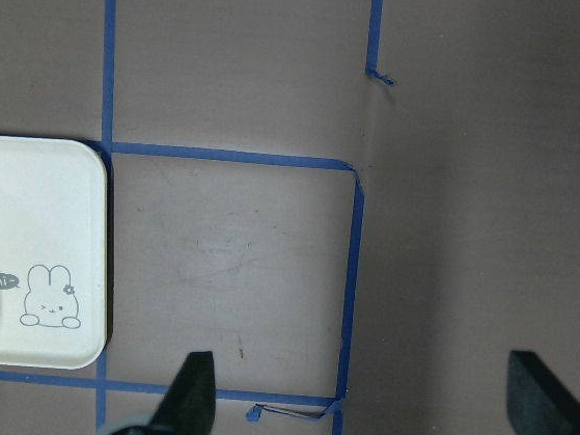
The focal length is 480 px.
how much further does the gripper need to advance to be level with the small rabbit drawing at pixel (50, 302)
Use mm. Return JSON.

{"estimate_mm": 299}

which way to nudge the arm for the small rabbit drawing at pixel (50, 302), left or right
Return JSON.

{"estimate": "left"}

